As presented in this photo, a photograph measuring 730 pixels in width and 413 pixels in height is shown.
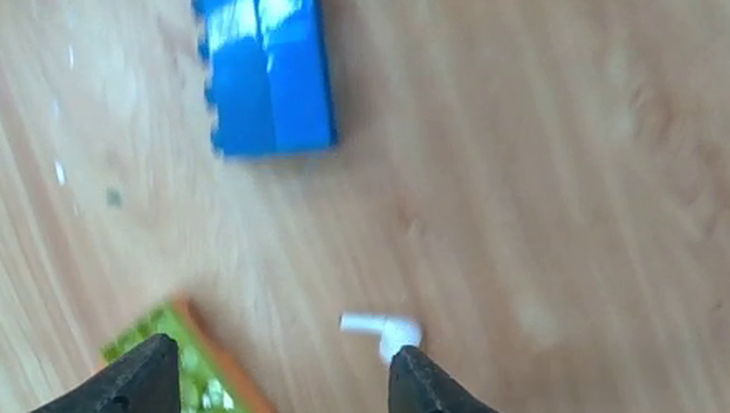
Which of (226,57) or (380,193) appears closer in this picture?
(226,57)

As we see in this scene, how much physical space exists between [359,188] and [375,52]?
0.052m

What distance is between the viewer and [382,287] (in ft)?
0.924

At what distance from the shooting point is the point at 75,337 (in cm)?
28.6

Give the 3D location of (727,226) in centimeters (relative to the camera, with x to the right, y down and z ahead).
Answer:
(13.5, 0.8, 27.7)

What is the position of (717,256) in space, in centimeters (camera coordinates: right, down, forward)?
(13.2, 1.9, 27.7)

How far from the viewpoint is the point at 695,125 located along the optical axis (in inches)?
10.90

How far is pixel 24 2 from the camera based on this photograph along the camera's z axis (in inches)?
11.20

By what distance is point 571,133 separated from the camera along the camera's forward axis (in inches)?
10.96

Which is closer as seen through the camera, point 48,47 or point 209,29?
point 209,29

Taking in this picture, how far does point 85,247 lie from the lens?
0.285m

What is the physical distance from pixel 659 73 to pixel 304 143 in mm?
135

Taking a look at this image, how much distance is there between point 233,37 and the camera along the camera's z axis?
0.820 feet

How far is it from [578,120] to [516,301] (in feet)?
0.236

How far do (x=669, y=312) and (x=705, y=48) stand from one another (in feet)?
0.323

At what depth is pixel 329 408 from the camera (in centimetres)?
28.3

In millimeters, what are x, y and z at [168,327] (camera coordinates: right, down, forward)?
(-75, 46, 264)

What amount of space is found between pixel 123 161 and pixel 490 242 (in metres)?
0.149

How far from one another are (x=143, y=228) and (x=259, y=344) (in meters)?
0.067

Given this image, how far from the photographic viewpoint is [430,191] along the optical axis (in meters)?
0.280
